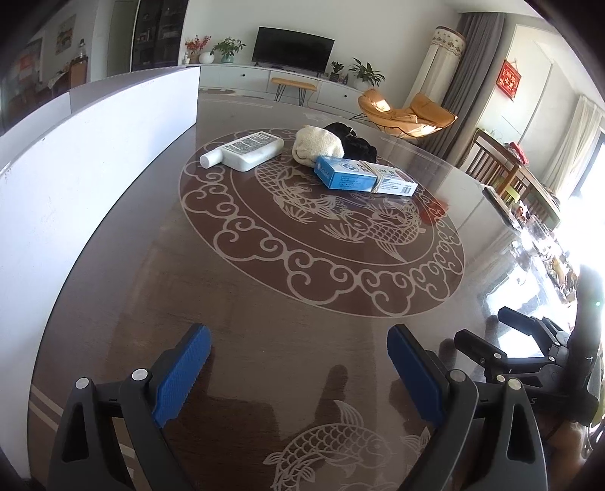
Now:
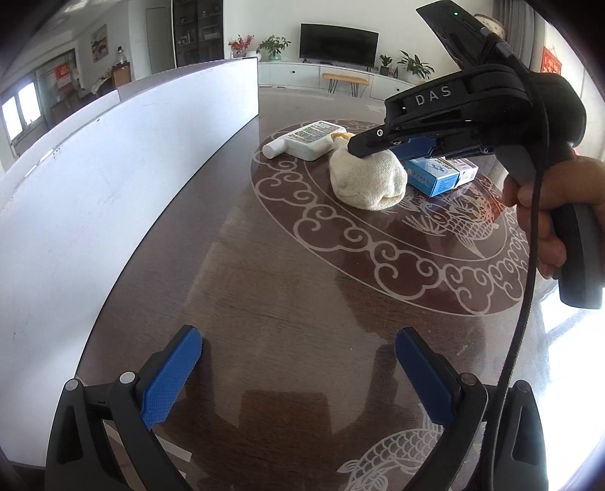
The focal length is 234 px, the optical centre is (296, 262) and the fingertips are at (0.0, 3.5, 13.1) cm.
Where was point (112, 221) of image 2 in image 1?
[55, 236]
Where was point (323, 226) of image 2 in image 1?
[240, 237]
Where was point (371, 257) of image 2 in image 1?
[285, 266]
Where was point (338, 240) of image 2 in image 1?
[253, 250]
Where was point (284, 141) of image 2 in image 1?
[220, 151]
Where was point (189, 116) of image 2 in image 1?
[128, 128]
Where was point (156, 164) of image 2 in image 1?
[95, 178]
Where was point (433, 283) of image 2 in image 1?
[347, 288]
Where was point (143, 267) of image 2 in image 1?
[81, 280]
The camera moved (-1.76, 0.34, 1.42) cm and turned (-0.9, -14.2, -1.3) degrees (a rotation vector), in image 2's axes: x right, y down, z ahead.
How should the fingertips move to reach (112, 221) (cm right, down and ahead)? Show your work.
Same point in image 1: (55, 236)
Lens distortion: too large to triangulate
Depth ≈ 11.6 cm
Right of the camera ≈ -12.0 cm
Down from the camera ≈ -2.7 cm
From the fingertips = (right, down, depth) - fingertips = (-12.0, -2.7, 11.6) - (0.0, 3.5, 13.1) = (-12.0, -6.2, -1.5) cm
Between the fingers? no
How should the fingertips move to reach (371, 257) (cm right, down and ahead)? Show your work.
Same point in image 1: (285, 266)
Lens distortion: too large to triangulate
Depth ≈ 15.3 cm
Right of the camera ≈ 5.1 cm
Down from the camera ≈ -0.3 cm
From the fingertips = (right, down, depth) - fingertips = (5.1, -0.3, 15.3) - (0.0, 3.5, 13.1) = (5.1, -3.8, 2.2) cm
Between the fingers? no
